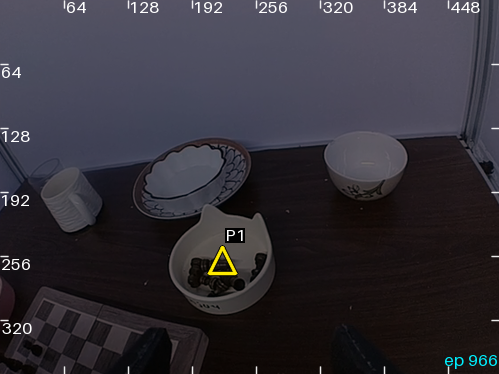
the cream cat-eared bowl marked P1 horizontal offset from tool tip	1.3 inches left
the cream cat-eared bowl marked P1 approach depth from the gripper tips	9.2 inches
